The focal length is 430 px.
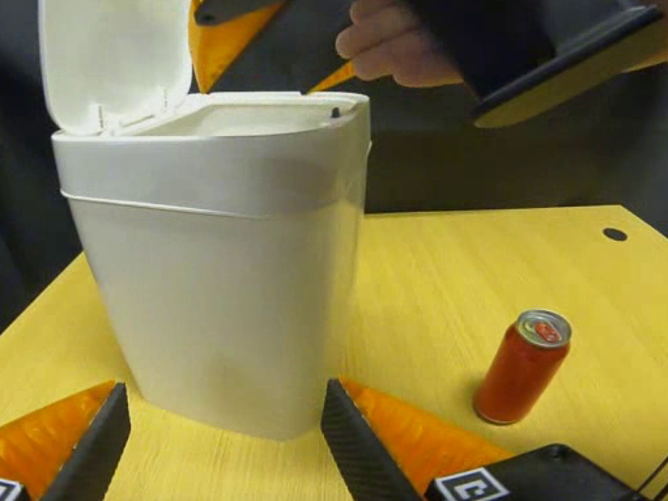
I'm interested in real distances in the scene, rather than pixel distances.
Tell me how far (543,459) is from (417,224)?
0.648 metres

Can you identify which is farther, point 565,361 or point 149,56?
point 565,361

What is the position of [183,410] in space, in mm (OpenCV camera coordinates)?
(-125, 165, 332)

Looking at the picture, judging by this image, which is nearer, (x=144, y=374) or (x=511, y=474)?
(x=511, y=474)

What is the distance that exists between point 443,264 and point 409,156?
0.206 metres

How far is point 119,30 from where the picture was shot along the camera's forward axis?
0.804ft

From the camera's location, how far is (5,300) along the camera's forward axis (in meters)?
0.639

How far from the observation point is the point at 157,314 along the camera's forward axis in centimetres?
27.1

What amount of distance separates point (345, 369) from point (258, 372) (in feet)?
0.515

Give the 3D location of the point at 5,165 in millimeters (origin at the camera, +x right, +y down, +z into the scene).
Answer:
(-570, -167, 555)

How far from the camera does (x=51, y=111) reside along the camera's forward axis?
0.206 metres

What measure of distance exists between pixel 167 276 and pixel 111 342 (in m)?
0.239

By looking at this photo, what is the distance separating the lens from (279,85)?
559 millimetres

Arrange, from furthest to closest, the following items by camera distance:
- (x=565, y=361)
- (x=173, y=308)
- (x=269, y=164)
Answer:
(x=565, y=361), (x=173, y=308), (x=269, y=164)

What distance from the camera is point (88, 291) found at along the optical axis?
492mm

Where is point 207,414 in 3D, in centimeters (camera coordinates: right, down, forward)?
(-10.1, 16.3, 32.5)

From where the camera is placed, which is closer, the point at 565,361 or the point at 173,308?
the point at 173,308

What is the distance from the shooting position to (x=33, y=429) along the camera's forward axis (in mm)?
88

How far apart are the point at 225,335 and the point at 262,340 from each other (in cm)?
2.5

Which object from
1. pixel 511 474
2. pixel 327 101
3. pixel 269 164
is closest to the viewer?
pixel 511 474

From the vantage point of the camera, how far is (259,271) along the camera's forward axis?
233 millimetres

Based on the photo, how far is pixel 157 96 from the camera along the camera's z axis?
32.0 centimetres

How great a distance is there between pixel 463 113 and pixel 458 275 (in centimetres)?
28.6
